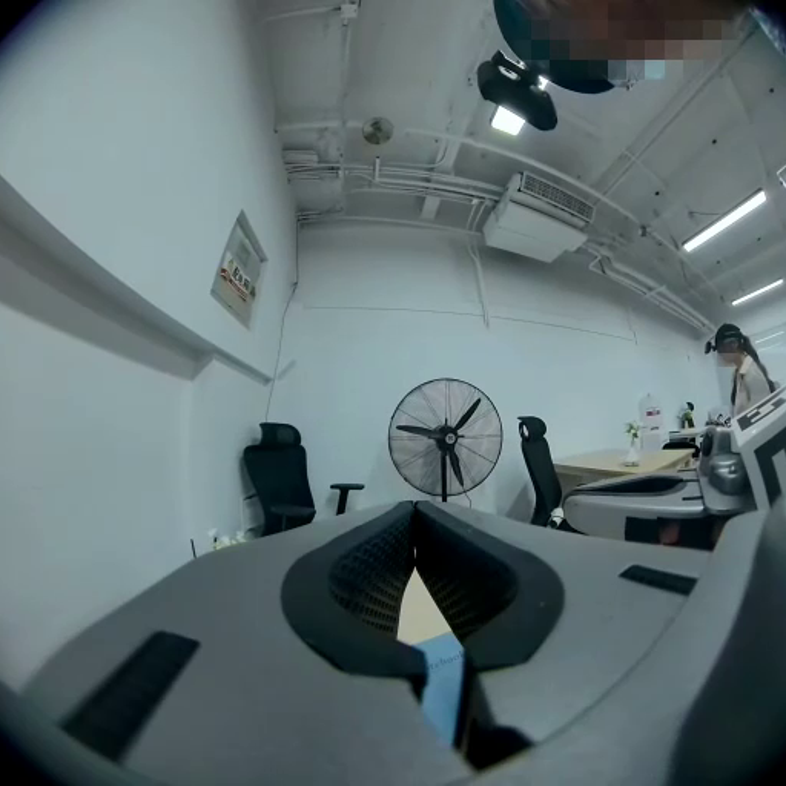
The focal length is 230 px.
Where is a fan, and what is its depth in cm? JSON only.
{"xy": [444, 435], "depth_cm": 151.4}
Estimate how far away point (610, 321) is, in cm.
257.7
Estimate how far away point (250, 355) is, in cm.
124.2
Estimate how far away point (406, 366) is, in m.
1.914
